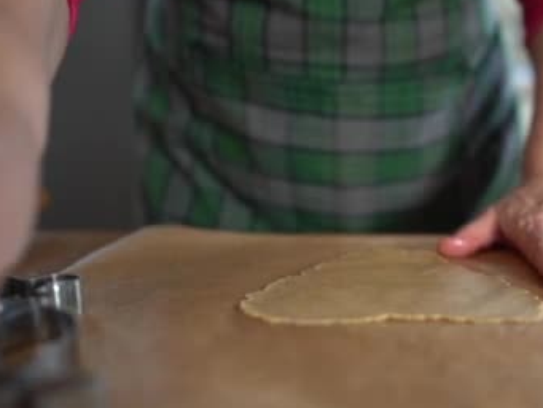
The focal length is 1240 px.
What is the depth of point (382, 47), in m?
1.01
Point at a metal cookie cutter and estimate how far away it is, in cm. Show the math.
Position in the image: (46, 292)
Endpoints: (0, 289), (82, 295)
Size in pixels = √((82 - 0)² + (295 - 289)²) = 82 px
True size ≈ 5.0 cm
Distance = focal length · true size / size in pixels = 1240 · 5.0 / 82 = 75.6 cm
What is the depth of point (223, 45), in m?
1.00
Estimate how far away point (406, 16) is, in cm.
101.3
